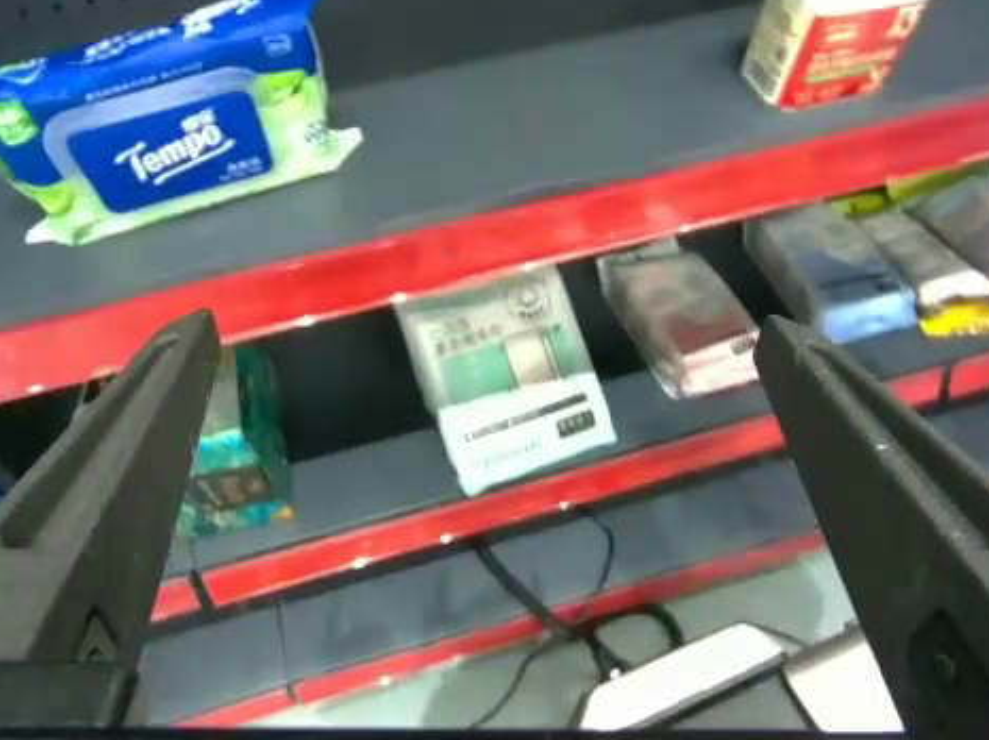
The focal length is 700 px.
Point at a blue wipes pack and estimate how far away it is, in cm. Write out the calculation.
Pixel: (158, 122)
Endpoints: (115, 37), (161, 218)
Apparent size = √((161 - 115)² + (218 - 37)²) = 187 px
Actual size ≈ 9.9 cm
Depth = focal length · actual size / apparent size = 700 · 9.9 / 187 = 37.1 cm
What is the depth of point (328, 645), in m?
1.039
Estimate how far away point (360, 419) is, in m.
0.806
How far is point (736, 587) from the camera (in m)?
1.181
